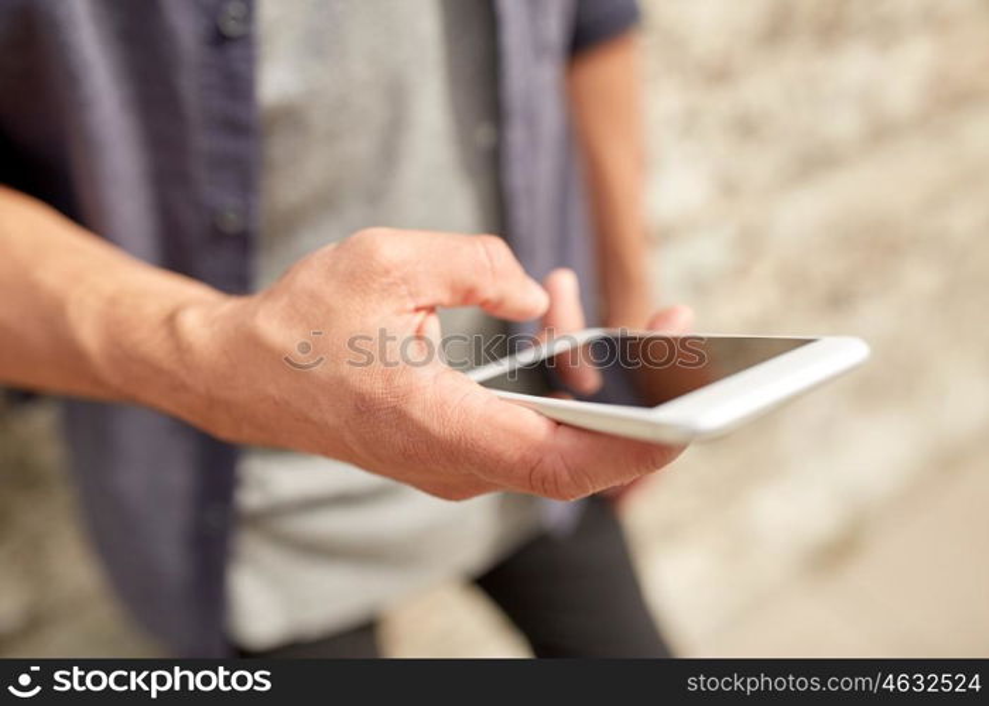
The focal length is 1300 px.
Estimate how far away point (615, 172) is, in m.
0.68
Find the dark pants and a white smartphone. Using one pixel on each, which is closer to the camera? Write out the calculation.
Dark pants: pixel (547, 600), depth ≈ 65.9 cm
White smartphone: pixel (666, 380), depth ≈ 42.1 cm
Compare the depths: 42.1 < 65.9
Closer: white smartphone
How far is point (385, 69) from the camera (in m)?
0.52
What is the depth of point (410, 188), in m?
0.55
